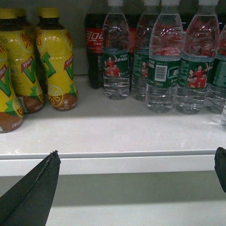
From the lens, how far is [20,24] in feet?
1.301

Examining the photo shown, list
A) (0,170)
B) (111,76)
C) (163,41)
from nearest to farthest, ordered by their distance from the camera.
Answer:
(0,170), (163,41), (111,76)

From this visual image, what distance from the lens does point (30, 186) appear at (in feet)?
0.238

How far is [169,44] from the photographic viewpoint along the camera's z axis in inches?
13.59

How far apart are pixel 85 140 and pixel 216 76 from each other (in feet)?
0.938

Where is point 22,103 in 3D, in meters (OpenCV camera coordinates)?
(-0.189, -0.019, 0.399)

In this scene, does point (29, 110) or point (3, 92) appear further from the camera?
point (29, 110)

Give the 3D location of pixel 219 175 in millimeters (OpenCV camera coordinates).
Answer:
(55, 32, 95)

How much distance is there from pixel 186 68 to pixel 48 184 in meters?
0.346

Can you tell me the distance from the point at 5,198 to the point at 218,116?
419 millimetres

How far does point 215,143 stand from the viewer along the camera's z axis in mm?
320

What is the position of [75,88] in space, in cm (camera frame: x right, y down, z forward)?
(-8.2, -5.4, 42.2)

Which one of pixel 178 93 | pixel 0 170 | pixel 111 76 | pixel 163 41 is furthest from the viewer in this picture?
pixel 111 76

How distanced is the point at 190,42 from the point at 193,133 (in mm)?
166

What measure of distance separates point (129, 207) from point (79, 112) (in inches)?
11.12

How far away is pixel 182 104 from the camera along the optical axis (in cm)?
40.0

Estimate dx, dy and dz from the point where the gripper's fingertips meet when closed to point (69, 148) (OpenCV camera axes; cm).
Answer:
(-8.5, 3.4, 21.9)

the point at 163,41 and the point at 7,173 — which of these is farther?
the point at 163,41

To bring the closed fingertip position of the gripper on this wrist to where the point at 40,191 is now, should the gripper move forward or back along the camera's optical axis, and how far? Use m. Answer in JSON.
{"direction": "back", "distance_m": 0.021}

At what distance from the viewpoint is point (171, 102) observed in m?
0.406

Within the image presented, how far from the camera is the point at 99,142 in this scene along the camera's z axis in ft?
1.087

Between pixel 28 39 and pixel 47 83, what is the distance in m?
0.100

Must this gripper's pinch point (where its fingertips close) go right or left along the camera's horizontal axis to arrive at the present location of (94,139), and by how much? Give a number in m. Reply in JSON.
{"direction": "left", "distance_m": 0.045}

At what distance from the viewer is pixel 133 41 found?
0.433m

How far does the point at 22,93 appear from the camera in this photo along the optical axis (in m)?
0.392

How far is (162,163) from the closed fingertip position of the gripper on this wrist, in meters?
0.223

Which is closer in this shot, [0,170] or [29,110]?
[0,170]
